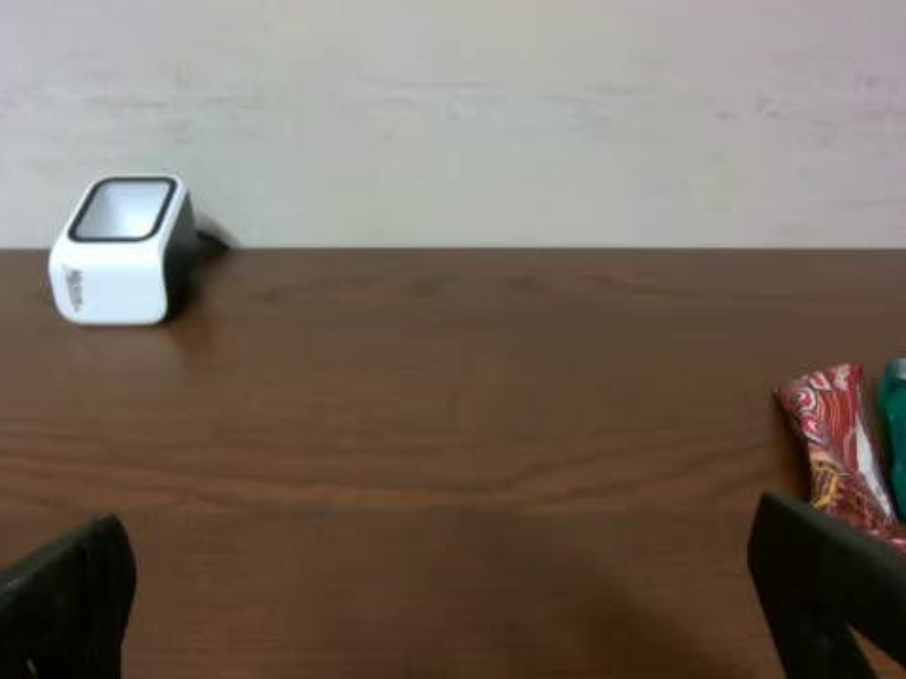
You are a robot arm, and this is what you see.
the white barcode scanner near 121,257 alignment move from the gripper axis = 9.0 in to the left and 2.5 in down
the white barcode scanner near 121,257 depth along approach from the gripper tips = 14.4 in
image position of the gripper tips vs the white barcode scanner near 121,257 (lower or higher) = lower
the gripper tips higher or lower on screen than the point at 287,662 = higher
